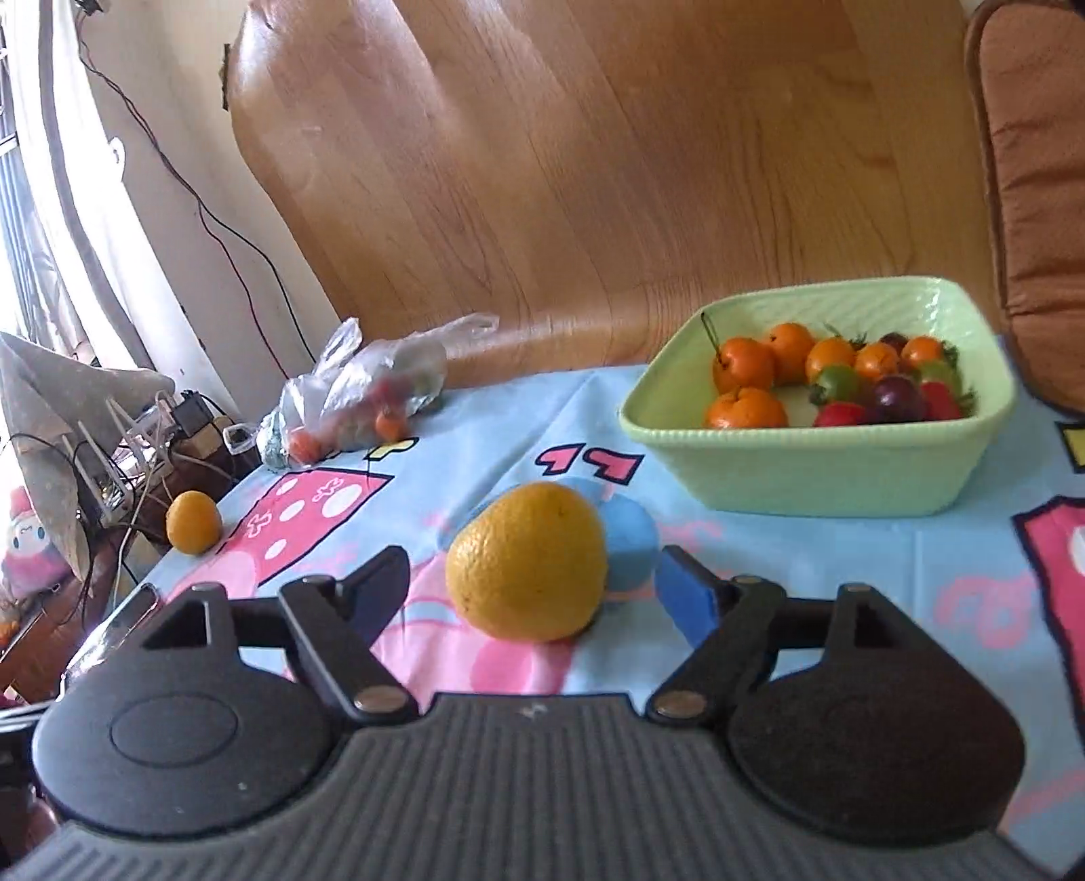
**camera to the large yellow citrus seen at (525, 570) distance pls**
~167mm

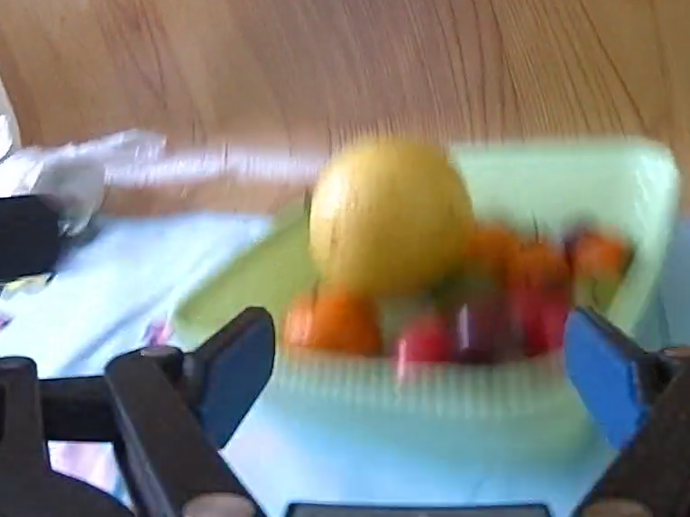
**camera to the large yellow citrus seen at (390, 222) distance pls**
~260mm

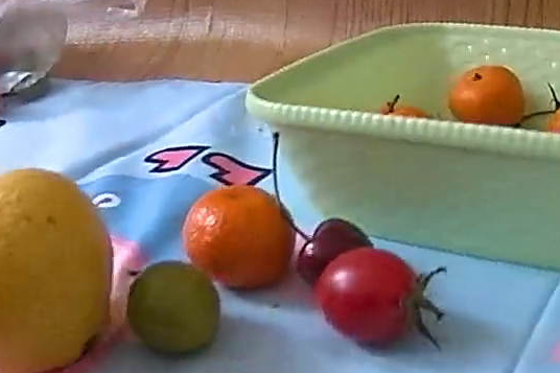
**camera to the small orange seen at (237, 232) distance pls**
~261mm

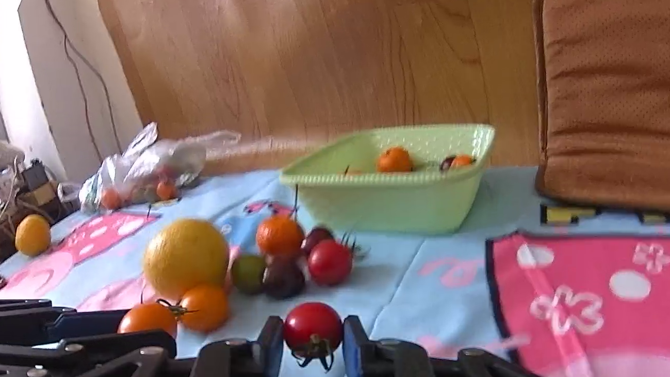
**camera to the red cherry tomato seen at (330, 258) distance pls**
~250mm

